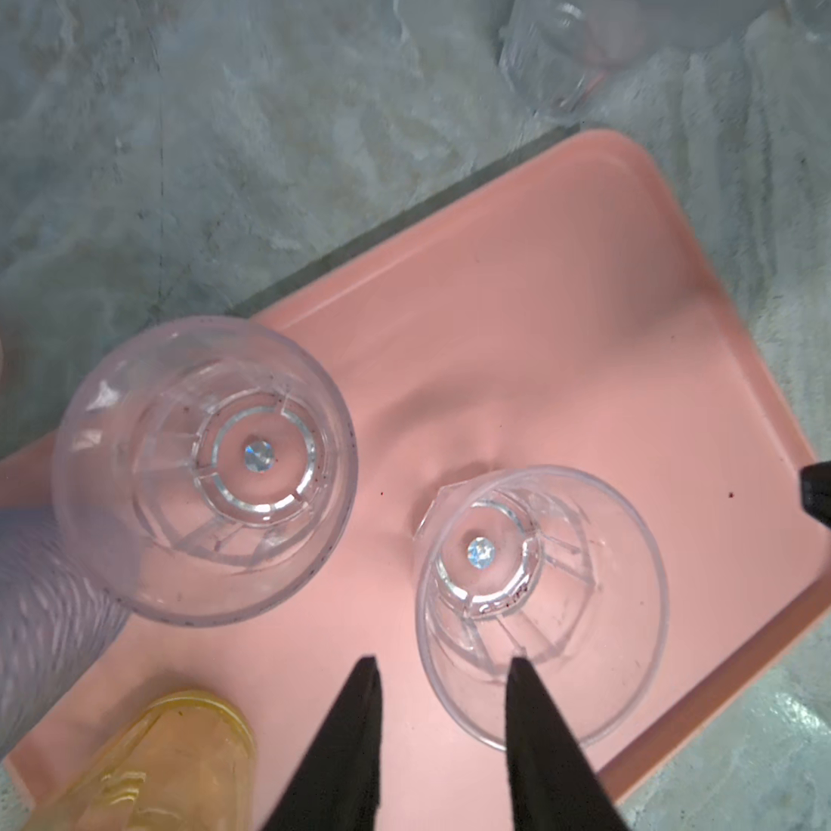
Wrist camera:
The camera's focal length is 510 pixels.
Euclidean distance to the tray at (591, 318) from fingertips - 21.0 cm.
